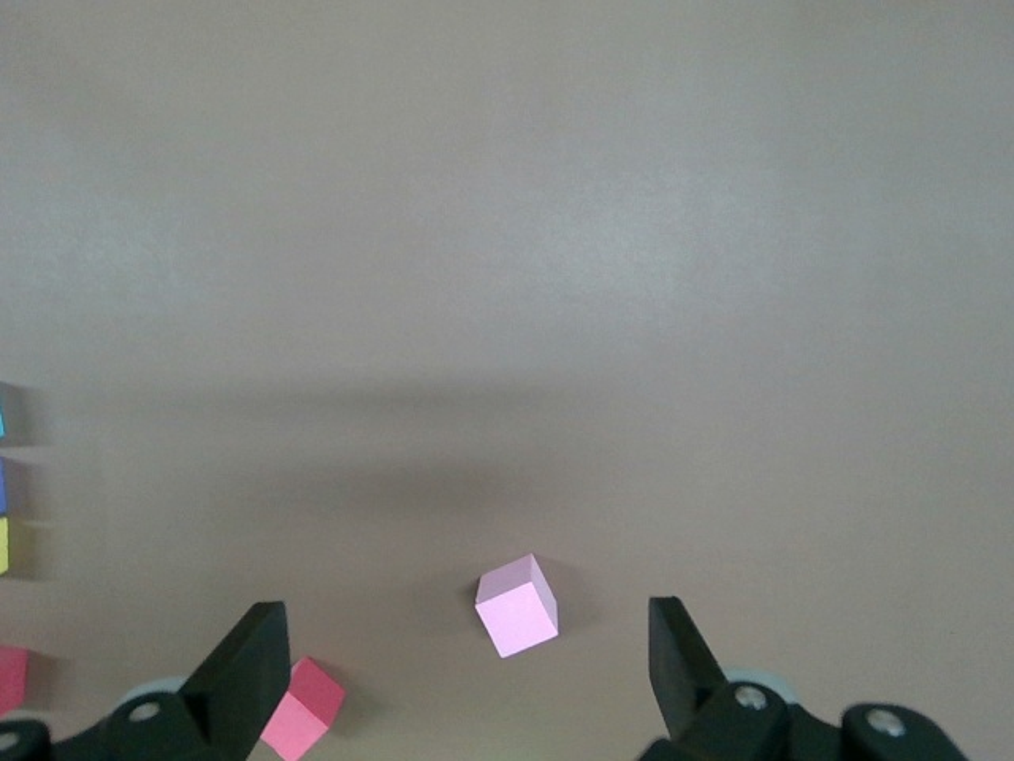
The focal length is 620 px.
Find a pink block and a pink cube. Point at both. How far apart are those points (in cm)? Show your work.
Pink block: pixel (515, 603), depth ≈ 57.4 cm
Pink cube: pixel (311, 701), depth ≈ 61.5 cm
Difference across the image ≈ 23.6 cm
Depth difference = 61.5 - 57.4 = 4.1 cm
Straight-line distance = sqrt(difference across the image^2 + depth difference^2) = sqrt(23.6^2 + 4.1^2) = 24.0 cm
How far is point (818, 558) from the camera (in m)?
0.621
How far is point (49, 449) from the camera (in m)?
0.638
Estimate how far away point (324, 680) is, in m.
0.650
